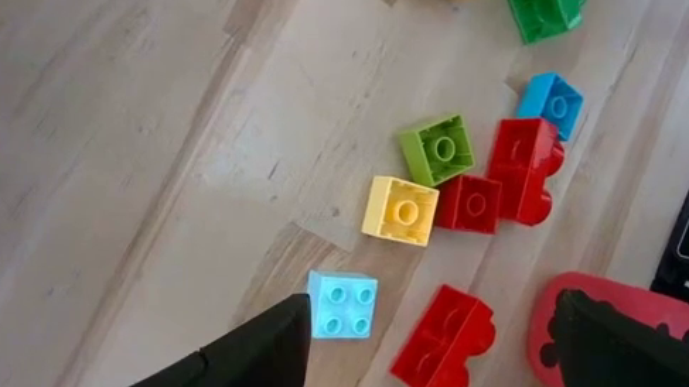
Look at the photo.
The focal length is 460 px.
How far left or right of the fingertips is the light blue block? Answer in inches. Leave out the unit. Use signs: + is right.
-1.4

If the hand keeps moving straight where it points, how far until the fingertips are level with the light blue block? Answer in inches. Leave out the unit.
4.3

